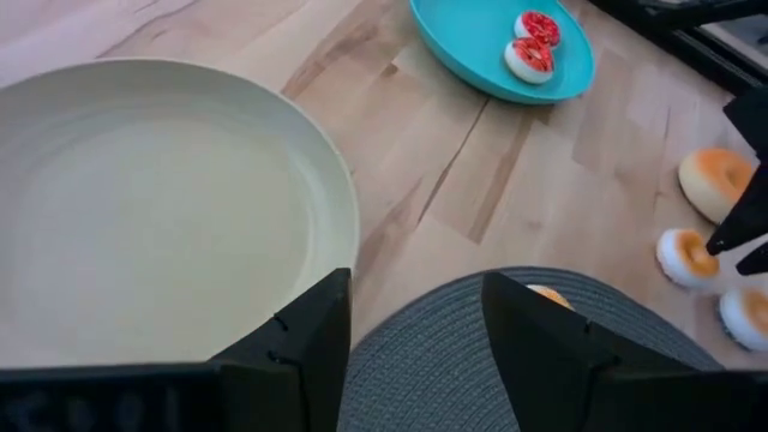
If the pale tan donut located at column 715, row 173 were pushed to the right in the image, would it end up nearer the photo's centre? No.
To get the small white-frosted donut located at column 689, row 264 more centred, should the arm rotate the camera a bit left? No.
